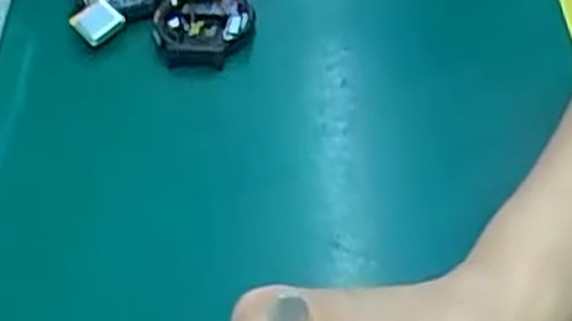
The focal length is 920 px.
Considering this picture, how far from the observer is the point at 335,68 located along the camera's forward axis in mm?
449

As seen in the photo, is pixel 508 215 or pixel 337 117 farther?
pixel 337 117

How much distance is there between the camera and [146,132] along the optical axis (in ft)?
1.447

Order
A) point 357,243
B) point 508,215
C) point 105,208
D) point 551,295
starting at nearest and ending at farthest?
point 551,295 < point 508,215 < point 357,243 < point 105,208

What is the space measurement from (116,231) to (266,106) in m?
0.092

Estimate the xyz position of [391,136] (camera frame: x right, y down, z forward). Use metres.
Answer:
(0.046, -0.010, 0.421)

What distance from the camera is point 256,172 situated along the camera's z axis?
1.383ft

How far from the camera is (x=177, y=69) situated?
45.5 centimetres

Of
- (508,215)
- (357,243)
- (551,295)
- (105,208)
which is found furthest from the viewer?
(105,208)

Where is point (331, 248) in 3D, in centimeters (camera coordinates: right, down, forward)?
(1.8, 3.6, 37.8)

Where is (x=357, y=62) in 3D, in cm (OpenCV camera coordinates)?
(3.4, -4.7, 45.2)

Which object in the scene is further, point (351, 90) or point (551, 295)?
point (351, 90)

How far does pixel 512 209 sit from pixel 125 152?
0.197 meters

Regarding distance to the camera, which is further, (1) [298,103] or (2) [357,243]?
(1) [298,103]

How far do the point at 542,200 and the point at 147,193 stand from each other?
0.624 ft

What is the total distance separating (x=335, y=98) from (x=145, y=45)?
0.102 meters

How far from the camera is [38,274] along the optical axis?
435 millimetres

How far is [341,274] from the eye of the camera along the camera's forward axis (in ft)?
1.226

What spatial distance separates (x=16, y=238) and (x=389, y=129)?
181mm

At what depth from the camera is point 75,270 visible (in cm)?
43.6

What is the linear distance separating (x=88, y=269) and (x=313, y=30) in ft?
0.533

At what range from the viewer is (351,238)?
0.382 metres

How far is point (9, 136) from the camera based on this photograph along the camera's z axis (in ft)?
1.470
